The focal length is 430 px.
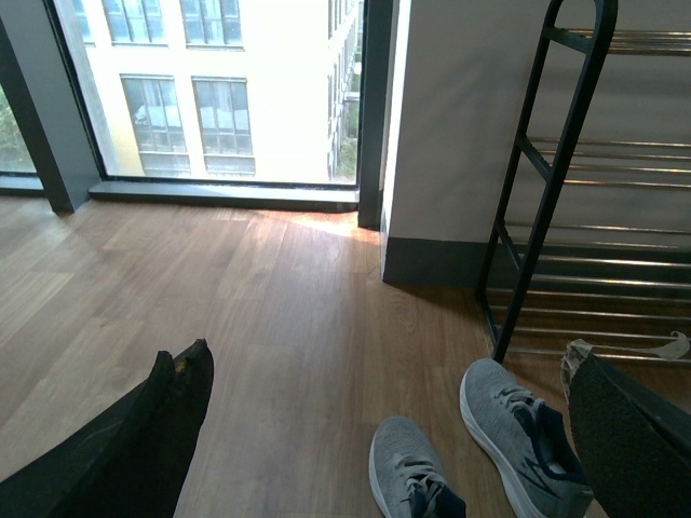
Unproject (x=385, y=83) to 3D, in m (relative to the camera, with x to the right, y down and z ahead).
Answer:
(0.097, -0.428, 1.012)

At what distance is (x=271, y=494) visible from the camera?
591 millimetres

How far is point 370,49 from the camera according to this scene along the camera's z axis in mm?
967

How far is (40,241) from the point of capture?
3.778ft

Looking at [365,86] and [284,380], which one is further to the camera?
[365,86]

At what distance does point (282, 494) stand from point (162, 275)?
0.615m

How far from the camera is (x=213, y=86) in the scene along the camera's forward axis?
1270mm

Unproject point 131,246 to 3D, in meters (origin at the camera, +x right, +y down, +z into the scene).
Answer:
(-0.561, -0.048, 1.125)

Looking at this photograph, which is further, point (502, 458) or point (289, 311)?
point (289, 311)

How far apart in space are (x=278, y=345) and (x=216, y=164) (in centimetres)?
82.3

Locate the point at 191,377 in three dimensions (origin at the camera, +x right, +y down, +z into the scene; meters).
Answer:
(-0.031, 0.023, 0.086)

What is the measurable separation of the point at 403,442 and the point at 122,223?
1064 millimetres

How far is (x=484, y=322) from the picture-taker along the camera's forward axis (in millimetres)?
864

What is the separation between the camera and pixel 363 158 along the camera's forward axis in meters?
1.148

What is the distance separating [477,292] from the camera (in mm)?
931

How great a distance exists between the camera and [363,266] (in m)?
1.049

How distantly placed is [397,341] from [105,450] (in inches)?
30.79

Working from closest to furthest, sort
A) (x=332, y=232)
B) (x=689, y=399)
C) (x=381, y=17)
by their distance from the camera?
(x=689, y=399)
(x=381, y=17)
(x=332, y=232)

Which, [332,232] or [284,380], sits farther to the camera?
[332,232]

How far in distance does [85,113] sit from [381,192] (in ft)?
3.022

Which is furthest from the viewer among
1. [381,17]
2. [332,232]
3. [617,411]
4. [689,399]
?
[332,232]

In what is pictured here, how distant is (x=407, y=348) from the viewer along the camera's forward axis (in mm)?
812

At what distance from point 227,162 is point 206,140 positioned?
90 millimetres
